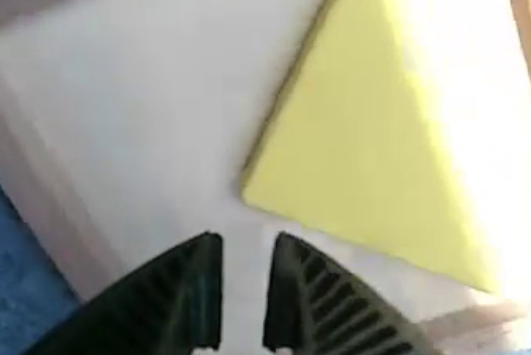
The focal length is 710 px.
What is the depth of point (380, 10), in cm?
13.2
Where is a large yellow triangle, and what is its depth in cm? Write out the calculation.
Pixel: (377, 138)
Opposite edges: (259, 137), (525, 63)
Size in pixels = sqrt((525 - 259)**2 + (137 - 63)**2) = 276 px
Physical size ~ 5.4 cm
Distance = focal length * physical size / size in pixels = 710 * 5.4 / 276 = 13.9 cm
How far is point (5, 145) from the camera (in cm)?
14.8
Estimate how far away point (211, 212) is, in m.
0.16
